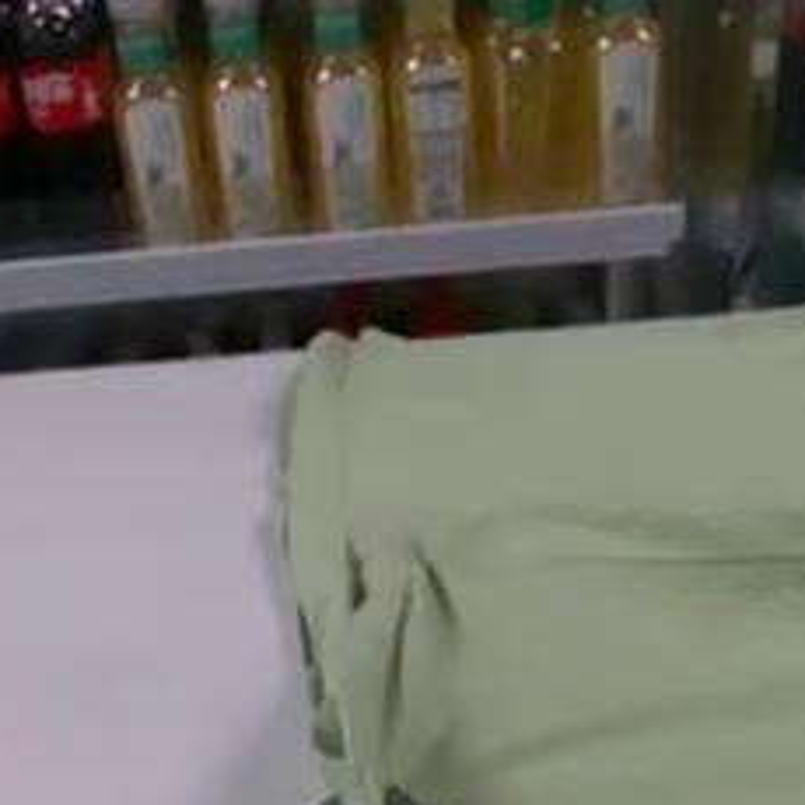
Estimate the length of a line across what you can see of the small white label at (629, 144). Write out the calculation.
Real span ≈ 11.1 cm
Opposite edges: (626, 46), (631, 200)
Span in the image = √((631 - 626)² + (200 - 46)²) = 154 px
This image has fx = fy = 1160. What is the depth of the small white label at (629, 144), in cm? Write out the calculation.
Depth = focal length · real span / span in the image = 1160 · 11.1 / 154 = 83.6 cm
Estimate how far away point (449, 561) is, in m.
0.314
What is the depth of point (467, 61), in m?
0.884
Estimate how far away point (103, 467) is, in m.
0.394
